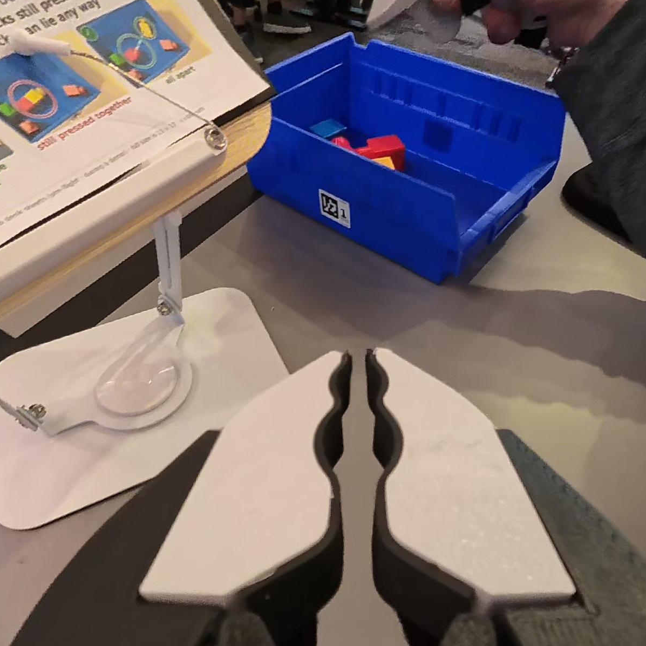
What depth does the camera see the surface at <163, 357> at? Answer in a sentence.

I'd estimate 381 mm.

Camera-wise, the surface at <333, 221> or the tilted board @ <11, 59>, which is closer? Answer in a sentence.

The tilted board @ <11, 59> is in front.

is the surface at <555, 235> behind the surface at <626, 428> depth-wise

Yes

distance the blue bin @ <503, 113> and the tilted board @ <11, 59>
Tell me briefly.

Estimated: 437 mm.

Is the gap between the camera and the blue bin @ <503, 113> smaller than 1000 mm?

Yes

